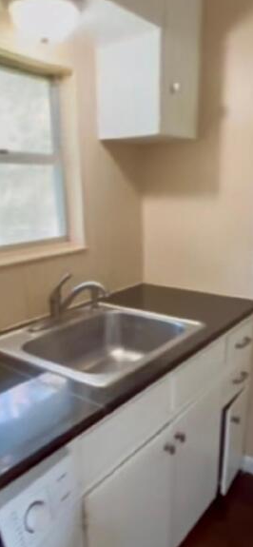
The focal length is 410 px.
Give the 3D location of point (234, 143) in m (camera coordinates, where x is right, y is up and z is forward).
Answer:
(0.44, 0.52, 1.74)

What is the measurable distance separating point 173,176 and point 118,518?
1.43 metres

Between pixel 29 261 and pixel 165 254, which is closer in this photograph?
pixel 29 261

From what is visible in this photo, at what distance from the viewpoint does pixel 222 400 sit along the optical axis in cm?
154

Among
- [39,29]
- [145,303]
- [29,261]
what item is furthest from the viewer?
[145,303]

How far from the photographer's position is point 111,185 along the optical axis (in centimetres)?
182

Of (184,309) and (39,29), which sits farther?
(184,309)

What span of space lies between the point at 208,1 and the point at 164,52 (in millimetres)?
419

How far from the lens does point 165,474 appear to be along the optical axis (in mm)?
1212

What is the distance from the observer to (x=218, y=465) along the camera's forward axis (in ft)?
5.38

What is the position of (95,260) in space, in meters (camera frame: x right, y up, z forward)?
(-0.13, 0.05, 1.78)

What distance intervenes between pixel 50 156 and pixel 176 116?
50cm

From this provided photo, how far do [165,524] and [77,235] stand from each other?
1.12 m

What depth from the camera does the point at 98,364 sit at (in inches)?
60.8

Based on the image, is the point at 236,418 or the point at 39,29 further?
the point at 236,418

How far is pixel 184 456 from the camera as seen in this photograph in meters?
1.33

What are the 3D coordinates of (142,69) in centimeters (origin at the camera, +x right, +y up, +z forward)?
(5, 71, 152)

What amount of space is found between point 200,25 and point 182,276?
1.02 metres

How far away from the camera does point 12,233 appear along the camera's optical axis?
152 centimetres

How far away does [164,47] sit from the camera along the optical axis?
1.47m

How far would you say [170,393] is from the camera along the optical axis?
1.18 m

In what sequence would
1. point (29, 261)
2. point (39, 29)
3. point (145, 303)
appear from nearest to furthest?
1. point (39, 29)
2. point (29, 261)
3. point (145, 303)

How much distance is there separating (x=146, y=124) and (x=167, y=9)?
1.17ft
